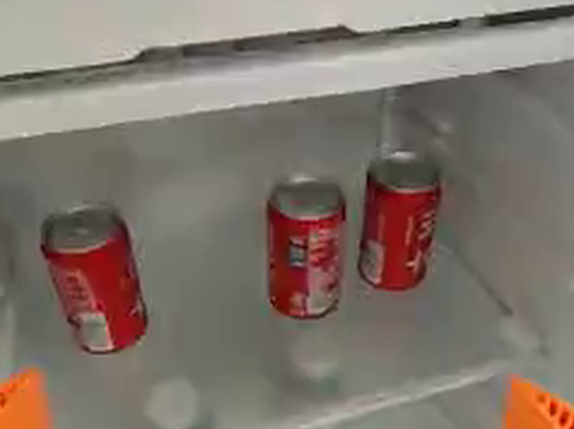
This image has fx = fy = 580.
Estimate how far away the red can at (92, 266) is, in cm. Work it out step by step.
Actual size ≈ 10.5 cm
Endpoints: (75, 208), (116, 349)
Apparent size = √((116 − 75)² + (349 − 208)²) = 147 px
Depth = focal length × actual size / apparent size = 580 × 10.5 / 147 = 41.4 cm
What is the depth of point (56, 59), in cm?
19.6
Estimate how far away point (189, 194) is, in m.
0.56
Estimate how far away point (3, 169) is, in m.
0.49
